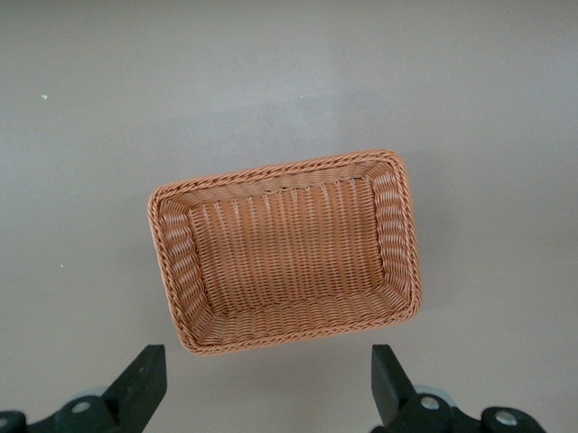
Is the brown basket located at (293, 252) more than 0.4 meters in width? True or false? false
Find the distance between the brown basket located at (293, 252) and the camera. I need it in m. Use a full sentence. From the viewpoint of this photo, the brown basket located at (293, 252) is 0.495 meters away.
